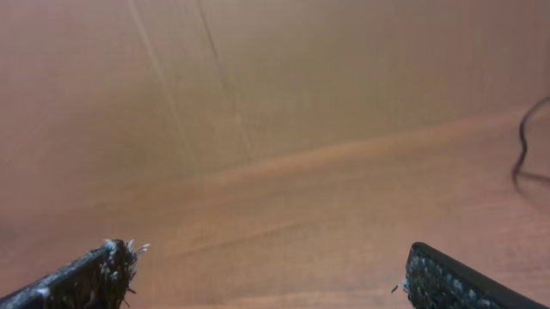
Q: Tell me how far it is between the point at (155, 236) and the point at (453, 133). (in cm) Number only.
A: 58.1
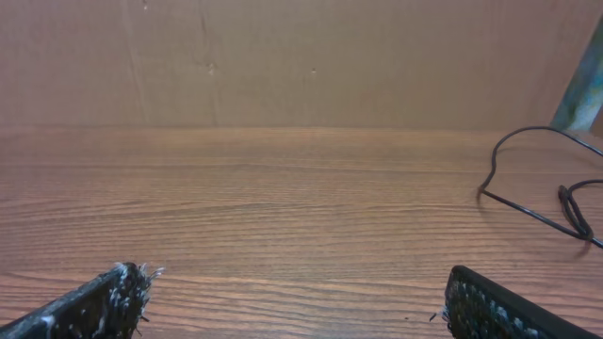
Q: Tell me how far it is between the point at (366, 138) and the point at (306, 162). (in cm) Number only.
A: 14.3
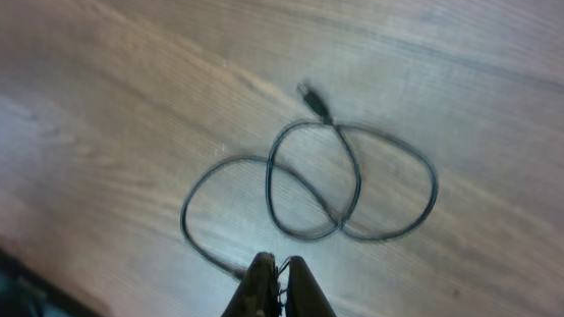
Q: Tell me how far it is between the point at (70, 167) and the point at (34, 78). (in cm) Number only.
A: 11.8
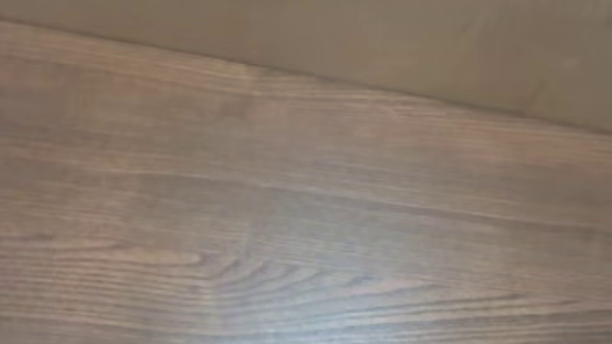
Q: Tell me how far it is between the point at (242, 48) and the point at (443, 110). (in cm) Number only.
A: 27.6
